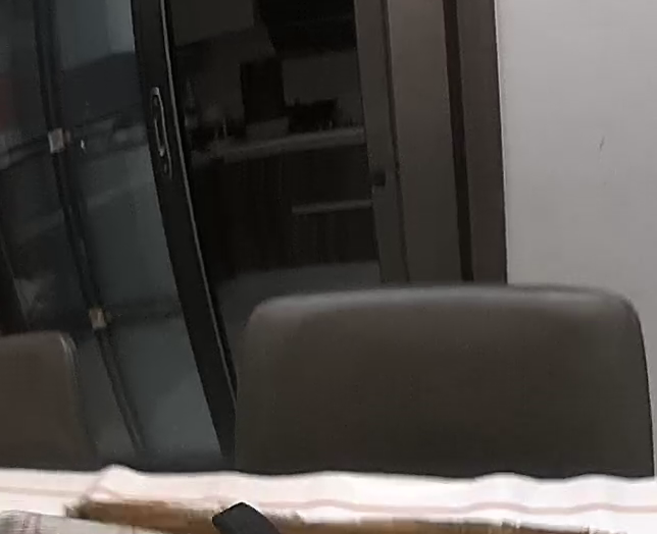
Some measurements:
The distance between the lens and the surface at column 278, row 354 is 0.6 m.
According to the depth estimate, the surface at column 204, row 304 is 1.6 m from the camera.
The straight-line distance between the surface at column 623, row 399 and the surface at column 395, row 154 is 1.1 m.
